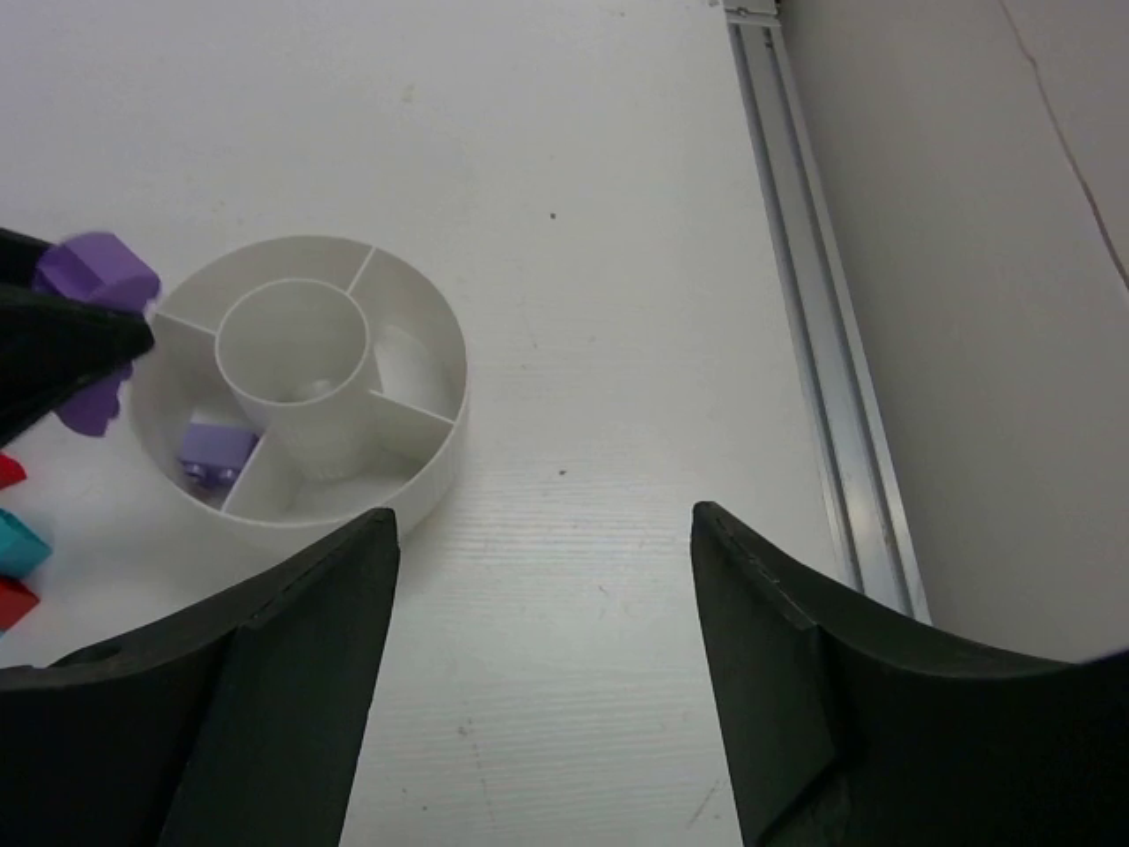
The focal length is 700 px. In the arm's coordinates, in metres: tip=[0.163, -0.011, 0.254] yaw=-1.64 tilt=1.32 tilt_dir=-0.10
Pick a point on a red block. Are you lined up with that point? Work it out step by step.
Red block: at (18, 600)
Spot straight below the gripper: (496, 662)
Offset right in the image: about -0.230 m
Offset up in the image: about 0.022 m
Image right, in the arm's axes = (cos(yaw), sin(yaw)) = (cos(-1.64), sin(-1.64)) = (-0.069, -0.998)
Image up, in the arm's axes = (-sin(yaw), cos(yaw)) = (0.998, -0.069)
Move = offset right * image right + offset up * image up = -0.230 * (-0.069, -0.998) + 0.022 * (0.998, -0.069) = (0.038, 0.228) m
Target = tip + move = (0.163, -0.011) + (0.038, 0.228) = (0.201, 0.217) m
Length of the move = sqrt(0.038^2 + 0.228^2) = 0.231 m
Lined up (within 0.02 m)? 0.231 >= 0.02, so no
